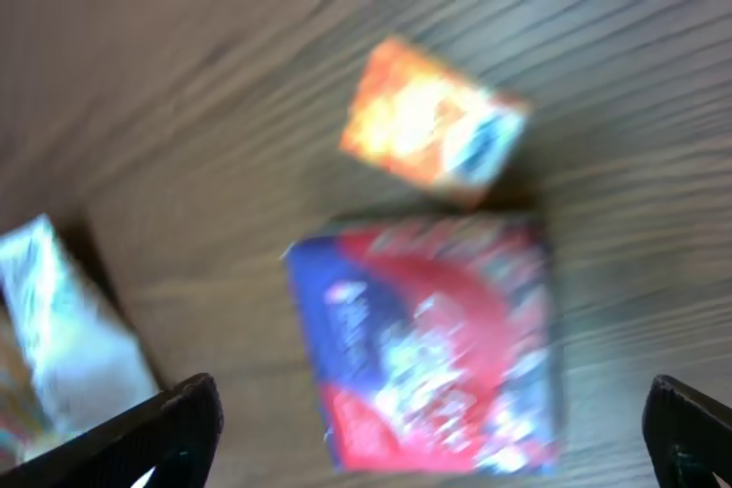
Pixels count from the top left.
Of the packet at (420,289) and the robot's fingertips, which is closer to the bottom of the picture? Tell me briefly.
The robot's fingertips are nearer the bottom of the picture than the packet at (420,289).

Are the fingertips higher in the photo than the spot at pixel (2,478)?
Yep.

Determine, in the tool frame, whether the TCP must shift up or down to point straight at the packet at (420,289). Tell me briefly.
Shift down.

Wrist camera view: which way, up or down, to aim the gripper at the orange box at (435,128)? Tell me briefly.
Up, as the camera sees it.

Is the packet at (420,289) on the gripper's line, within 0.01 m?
nope

